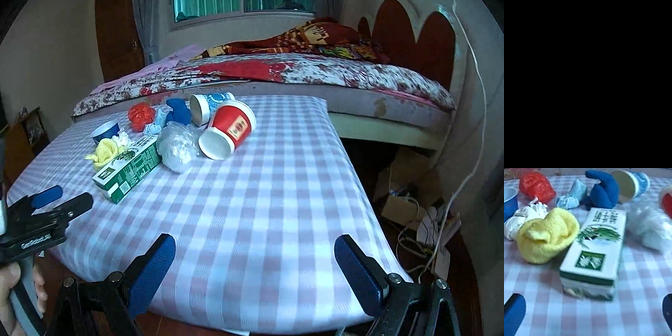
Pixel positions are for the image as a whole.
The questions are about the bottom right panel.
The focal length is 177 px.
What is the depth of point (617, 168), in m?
0.555
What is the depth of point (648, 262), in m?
0.216
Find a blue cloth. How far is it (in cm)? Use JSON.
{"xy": [602, 191], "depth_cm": 30.3}
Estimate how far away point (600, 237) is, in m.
0.196
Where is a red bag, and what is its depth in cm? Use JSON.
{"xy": [536, 187], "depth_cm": 32.4}
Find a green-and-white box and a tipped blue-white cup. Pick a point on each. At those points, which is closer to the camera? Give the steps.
Green-and-white box: at (595, 252), depth ≈ 17.8 cm
Tipped blue-white cup: at (631, 185), depth ≈ 31.7 cm
Compare the depths: 17.8 < 31.7
Closer: green-and-white box
